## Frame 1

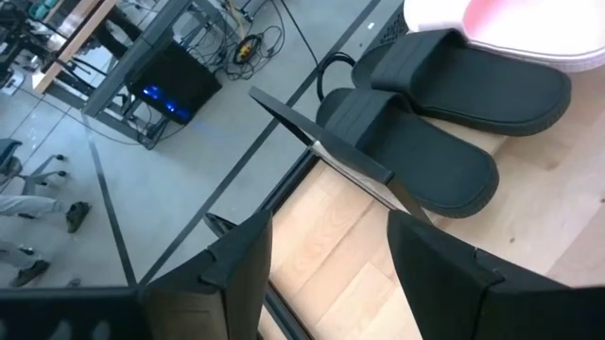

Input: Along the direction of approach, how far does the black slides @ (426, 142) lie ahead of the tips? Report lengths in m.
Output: 0.219
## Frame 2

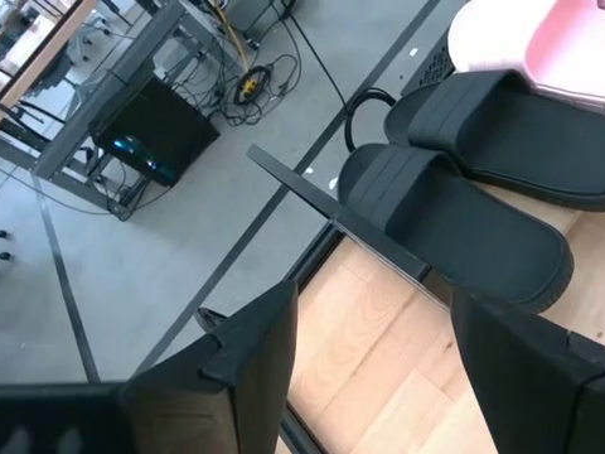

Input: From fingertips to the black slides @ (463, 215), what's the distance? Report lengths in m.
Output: 0.248
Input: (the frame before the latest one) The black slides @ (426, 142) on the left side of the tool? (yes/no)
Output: No
